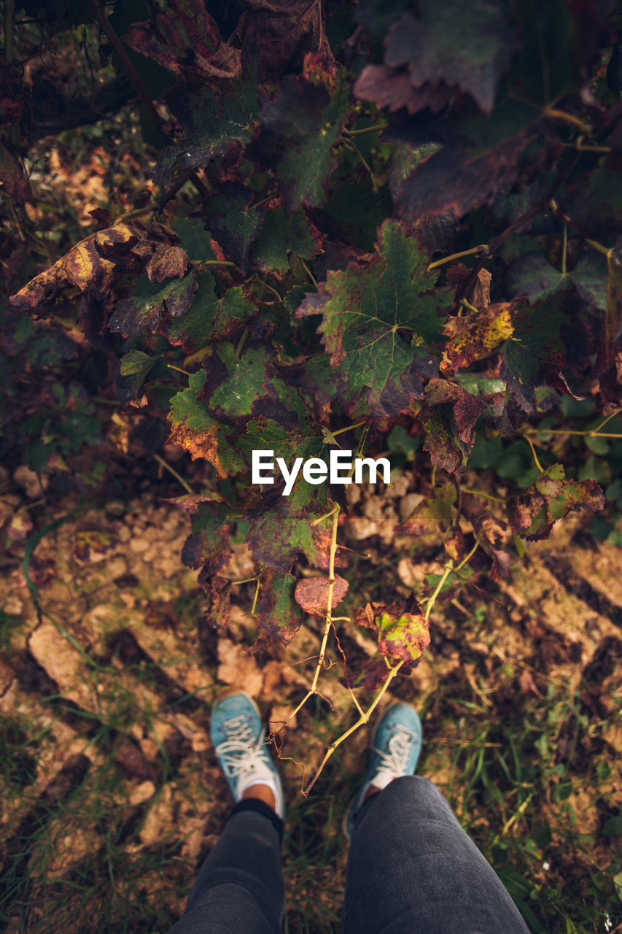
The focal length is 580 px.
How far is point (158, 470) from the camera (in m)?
0.91
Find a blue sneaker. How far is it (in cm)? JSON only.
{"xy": [389, 754], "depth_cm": 87.7}
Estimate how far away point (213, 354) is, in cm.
53.6
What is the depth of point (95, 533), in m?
0.91
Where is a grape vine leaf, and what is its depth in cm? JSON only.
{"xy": [382, 323], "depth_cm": 46.9}
